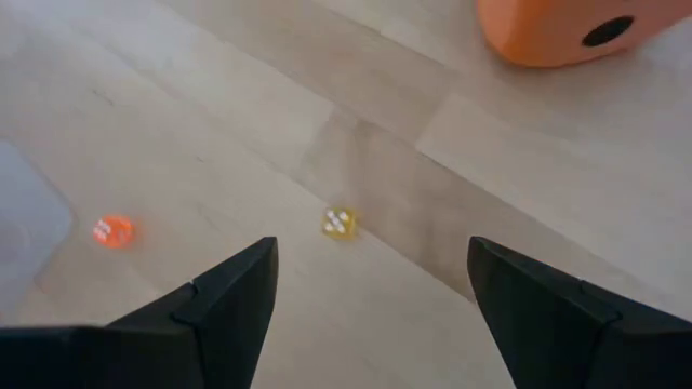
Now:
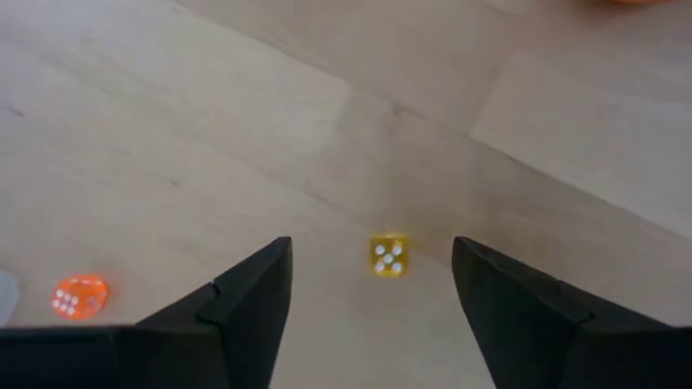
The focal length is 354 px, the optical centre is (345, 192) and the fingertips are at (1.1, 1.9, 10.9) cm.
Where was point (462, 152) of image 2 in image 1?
[409, 161]
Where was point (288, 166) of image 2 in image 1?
[282, 157]
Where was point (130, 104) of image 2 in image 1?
[182, 102]
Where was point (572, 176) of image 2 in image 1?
[489, 185]
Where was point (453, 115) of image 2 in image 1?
[406, 133]
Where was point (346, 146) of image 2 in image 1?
[325, 147]
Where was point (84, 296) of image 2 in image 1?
[115, 229]
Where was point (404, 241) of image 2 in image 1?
[352, 214]
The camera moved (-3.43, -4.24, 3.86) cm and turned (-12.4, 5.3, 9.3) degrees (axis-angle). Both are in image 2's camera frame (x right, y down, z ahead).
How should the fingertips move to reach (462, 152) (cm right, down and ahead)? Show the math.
Match in image 1: (409, 161)
Lens distortion: small
Without the rotation = (409, 161) rotated by (12.4, -5.3, -9.3) degrees = (365, 74)
Shift in x = 365 − 462 = -97 px
Pixels from centre = 365 − 345 = 20 px
Depth = (focal length × move right − pixels from centre × move ahead) / shift = (354 × (-3.43) − 20 × 3.86) / (-97) = (-1214.22 − 77.2) / (-97) = -1291.42 / (-97) = 13.3 cm
Right of the camera = (x − centre x) × depth / focal length = (462 − 345) × 13.3 / 354 = 4.4 cm
Down from the camera = (y − centre y) × depth / focal length = (152 − 192) × 13.3 / 354 = -1.5 cm
From the fingertips = (right, down, depth) − fingertips = (4.4, -1.5, 13.3) − (1.1, 1.9, 10.9) = (3.3, -3.4, 2.4) cm
Between the fingers? no
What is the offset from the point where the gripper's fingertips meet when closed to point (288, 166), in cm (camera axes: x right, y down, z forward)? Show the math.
Match in image 1: (282, 157)
Lens distortion: small
Without the rotation = (282, 157) rotated by (12.4, -5.3, -9.3) degrees = (232, 90)
Shift in y = 90 − 166 = -76 px
Pixels from centre = 90 − 192 = -102 px
Depth = (focal length × move down − pixels from centre × move ahead) / shift = (354 × (-4.24) − (-102) × 3.86) / (-76) = (-1500.96 − (-393.72)) / (-76) = -1107.24 / (-76) = 14.6 cm
Right of the camera = (x − centre x) × depth / focal length = (288 − 345) × 14.6 / 354 = -2.4 cm
Down from the camera = (y − centre y) × depth / focal length = (166 − 192) × 14.6 / 354 = -1.1 cm
From the fingertips = (right, down, depth) − fingertips = (-2.4, -1.1, 14.6) − (1.1, 1.9, 10.9) = (-3.5, -3.0, 3.7) cm
Between the fingers? no
